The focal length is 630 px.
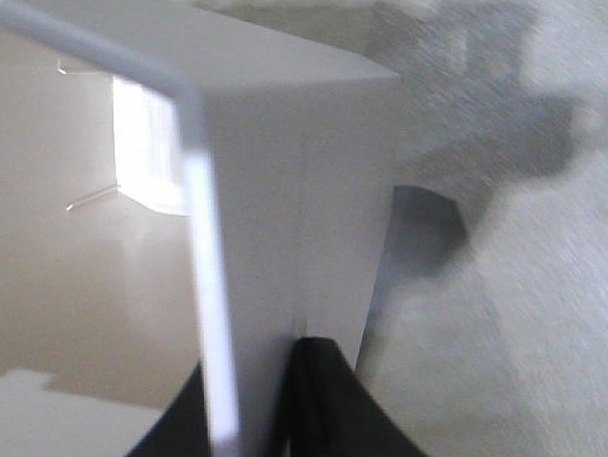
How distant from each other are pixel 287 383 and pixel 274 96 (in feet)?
0.169

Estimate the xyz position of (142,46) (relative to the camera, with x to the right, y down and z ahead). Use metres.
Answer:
(-0.020, -0.022, 0.076)

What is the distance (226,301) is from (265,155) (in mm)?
23

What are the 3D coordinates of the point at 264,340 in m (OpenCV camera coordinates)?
(-0.006, 0.016, 0.092)

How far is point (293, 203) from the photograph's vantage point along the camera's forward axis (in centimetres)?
10.4

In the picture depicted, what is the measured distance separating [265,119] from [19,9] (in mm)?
33

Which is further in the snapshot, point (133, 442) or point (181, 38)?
point (133, 442)

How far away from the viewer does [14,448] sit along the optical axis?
0.826 ft

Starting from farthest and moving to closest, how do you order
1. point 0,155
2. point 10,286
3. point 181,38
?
point 0,155 > point 10,286 > point 181,38

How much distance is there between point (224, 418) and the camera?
87mm

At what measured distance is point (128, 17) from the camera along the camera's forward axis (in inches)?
3.72

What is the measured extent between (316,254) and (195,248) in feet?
0.195

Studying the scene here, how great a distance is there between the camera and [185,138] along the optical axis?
0.220 feet

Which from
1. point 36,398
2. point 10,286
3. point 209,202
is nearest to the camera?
point 209,202

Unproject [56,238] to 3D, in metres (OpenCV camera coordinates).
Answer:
(-0.204, 0.008, 0.509)

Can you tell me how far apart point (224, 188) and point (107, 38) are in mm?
23

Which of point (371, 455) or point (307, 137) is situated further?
point (307, 137)

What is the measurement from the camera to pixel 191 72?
0.235 feet

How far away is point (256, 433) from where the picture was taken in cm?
8.7

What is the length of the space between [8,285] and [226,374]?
1.234 ft

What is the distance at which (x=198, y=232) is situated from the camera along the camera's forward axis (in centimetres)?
7.1

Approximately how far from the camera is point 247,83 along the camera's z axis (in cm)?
8.0

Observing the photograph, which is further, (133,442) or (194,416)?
(133,442)
